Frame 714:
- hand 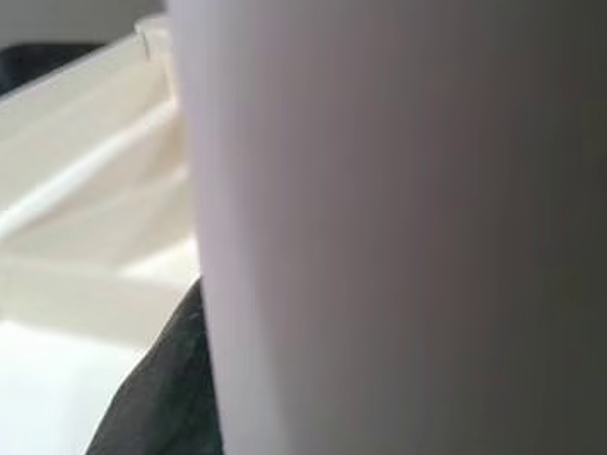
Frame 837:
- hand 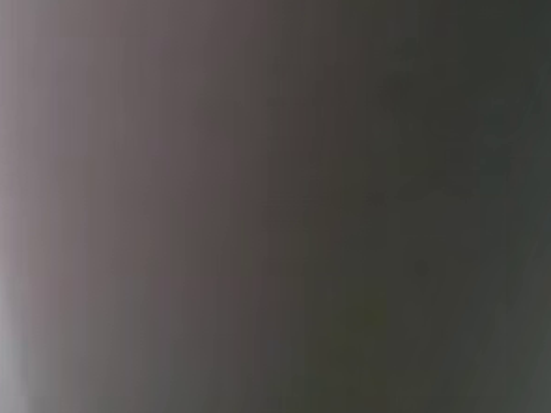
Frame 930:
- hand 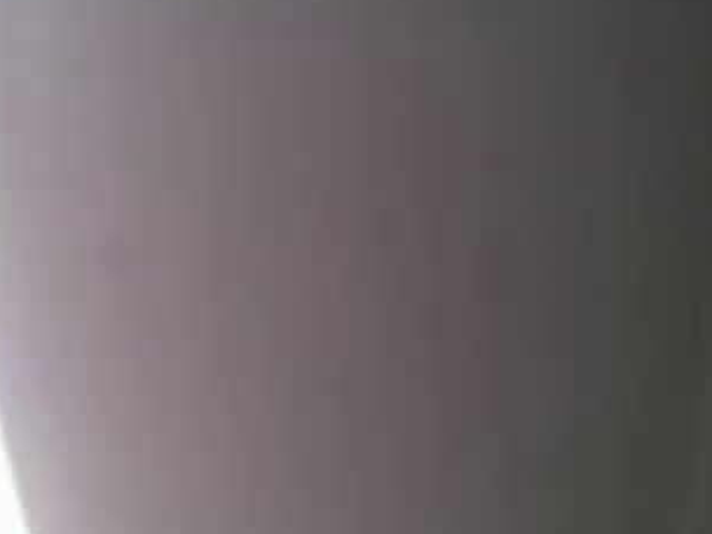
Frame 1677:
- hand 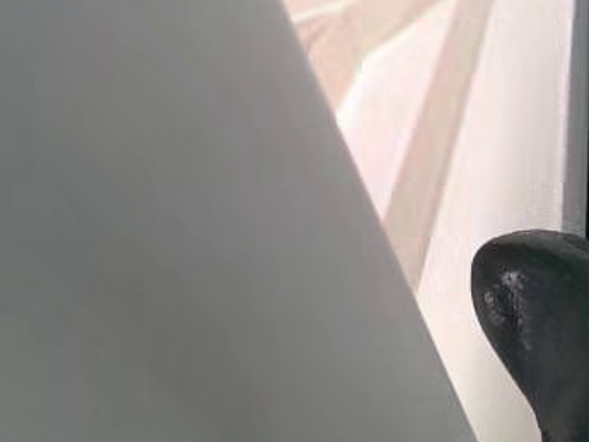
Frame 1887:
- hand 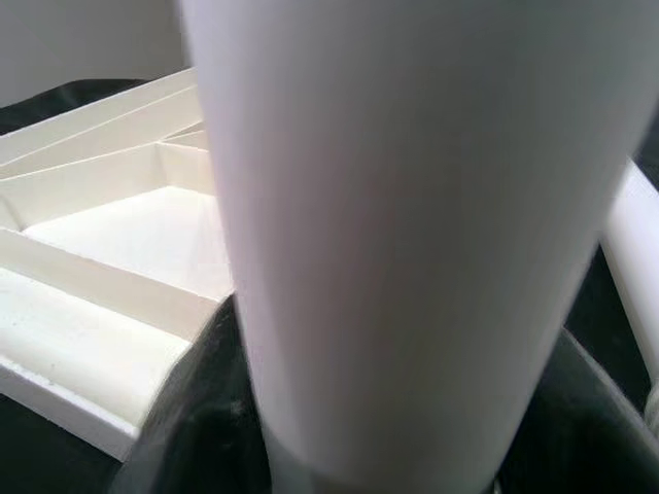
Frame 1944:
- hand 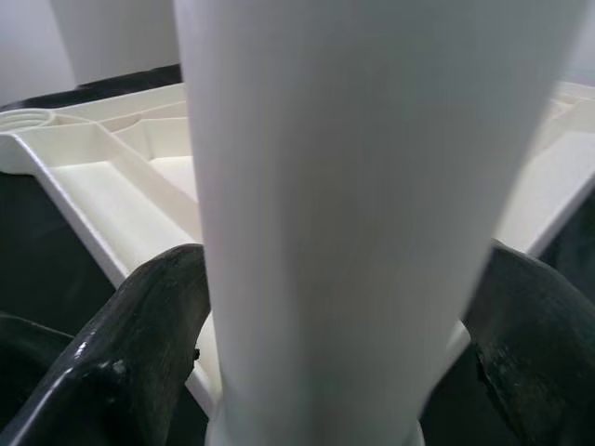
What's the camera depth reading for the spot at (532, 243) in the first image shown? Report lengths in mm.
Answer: Roughly 46 mm.
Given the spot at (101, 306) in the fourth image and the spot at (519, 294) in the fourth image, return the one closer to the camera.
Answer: the spot at (101, 306) in the fourth image
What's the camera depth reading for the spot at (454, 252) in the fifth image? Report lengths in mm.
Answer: I'd estimate 52 mm.
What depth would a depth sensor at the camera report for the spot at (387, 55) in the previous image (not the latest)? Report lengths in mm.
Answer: Roughly 43 mm.
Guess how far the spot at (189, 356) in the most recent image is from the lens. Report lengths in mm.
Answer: Close to 70 mm.
